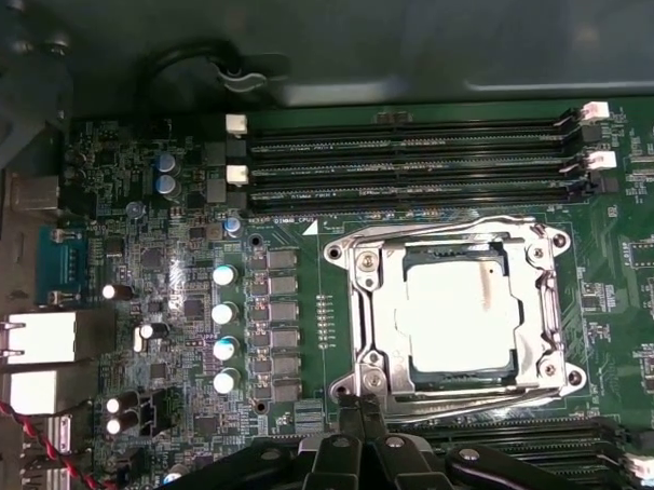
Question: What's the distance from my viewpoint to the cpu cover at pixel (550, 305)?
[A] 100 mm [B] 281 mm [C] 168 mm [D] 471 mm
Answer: [C]

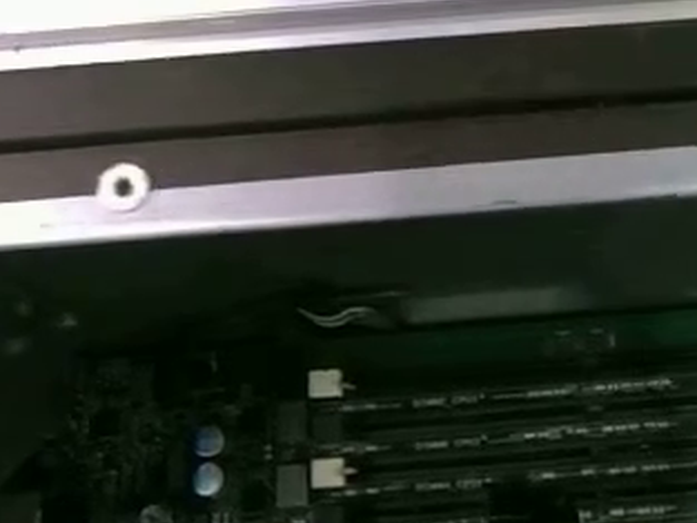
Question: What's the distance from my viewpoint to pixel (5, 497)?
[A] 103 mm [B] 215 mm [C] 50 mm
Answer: [B]

